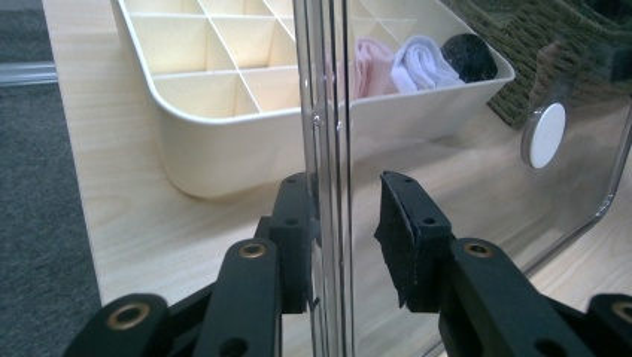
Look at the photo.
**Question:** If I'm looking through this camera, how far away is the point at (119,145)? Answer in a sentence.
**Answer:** The point at (119,145) lies at roughly 20.8 cm from the camera.

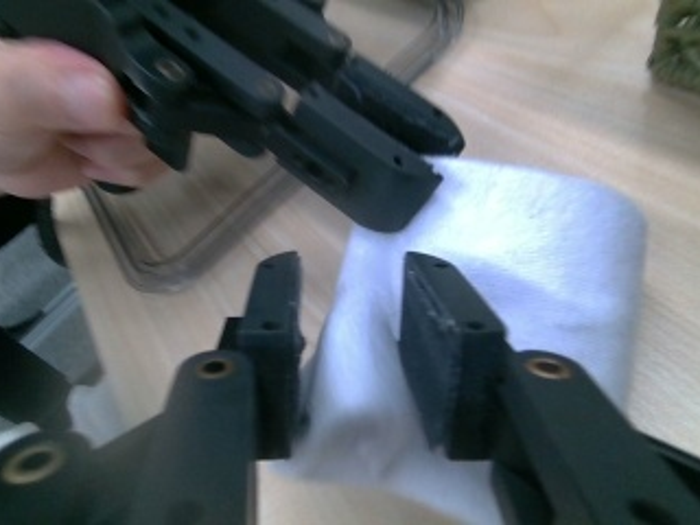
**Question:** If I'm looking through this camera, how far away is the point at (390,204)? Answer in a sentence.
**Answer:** The point at (390,204) lies at roughly 10.7 cm from the camera.

